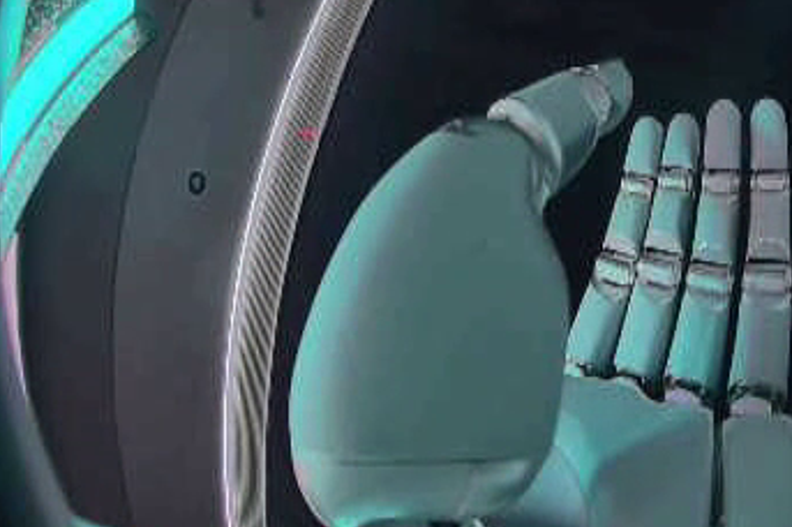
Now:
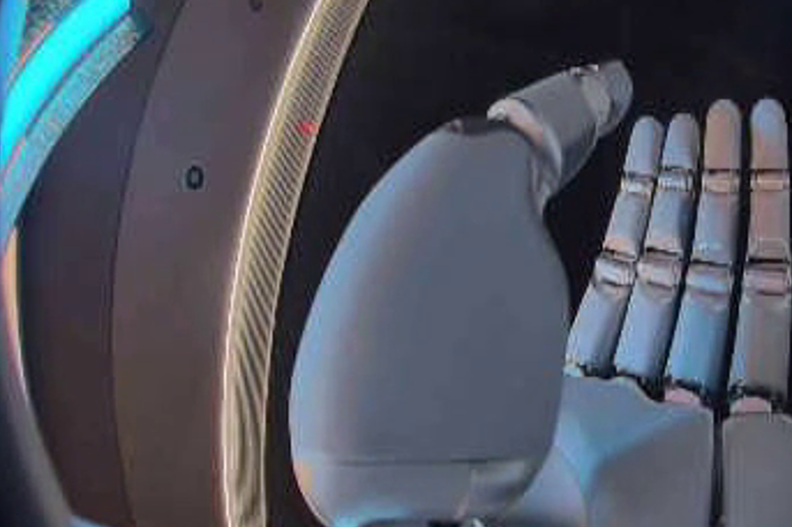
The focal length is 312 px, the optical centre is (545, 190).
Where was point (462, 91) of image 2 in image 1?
[463, 93]
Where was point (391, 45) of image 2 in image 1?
[393, 50]
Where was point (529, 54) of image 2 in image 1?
[530, 58]
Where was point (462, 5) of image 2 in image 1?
[464, 11]
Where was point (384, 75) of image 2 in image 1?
[386, 80]
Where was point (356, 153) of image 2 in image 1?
[358, 158]
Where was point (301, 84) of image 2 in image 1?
[303, 89]
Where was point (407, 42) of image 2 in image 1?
[409, 48]
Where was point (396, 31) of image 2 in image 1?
[397, 36]
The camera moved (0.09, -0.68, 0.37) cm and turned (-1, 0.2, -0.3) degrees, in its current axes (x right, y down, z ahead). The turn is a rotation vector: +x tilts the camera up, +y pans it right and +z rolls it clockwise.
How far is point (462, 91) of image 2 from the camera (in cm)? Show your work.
Same point in image 1: (463, 93)
Lens distortion: too large to triangulate
Depth ≈ 85.2 cm
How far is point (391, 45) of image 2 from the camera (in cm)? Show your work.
Same point in image 1: (393, 50)
Lens distortion: too large to triangulate
Depth ≈ 107.2 cm
